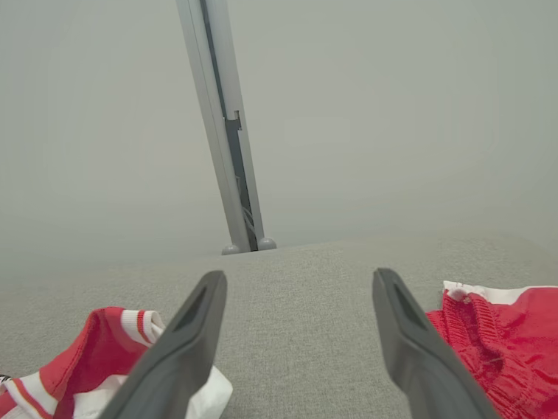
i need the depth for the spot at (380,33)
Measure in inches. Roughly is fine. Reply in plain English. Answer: The distance between the lens and the spot at (380,33) is 25 inches.
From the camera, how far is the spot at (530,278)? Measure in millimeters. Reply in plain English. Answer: The depth of the spot at (530,278) is 346 millimeters.
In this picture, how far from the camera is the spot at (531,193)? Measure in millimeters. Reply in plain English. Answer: The spot at (531,193) appears at a camera distance of 751 millimeters.
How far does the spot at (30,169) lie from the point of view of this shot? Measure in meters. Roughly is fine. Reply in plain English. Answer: From the lens, the spot at (30,169) is about 0.69 meters away.
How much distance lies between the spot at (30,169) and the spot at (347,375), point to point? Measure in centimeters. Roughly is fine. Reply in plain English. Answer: Straight-line distance, the spot at (30,169) to the spot at (347,375): 70 centimeters.
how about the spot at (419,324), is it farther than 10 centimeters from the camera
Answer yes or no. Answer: no
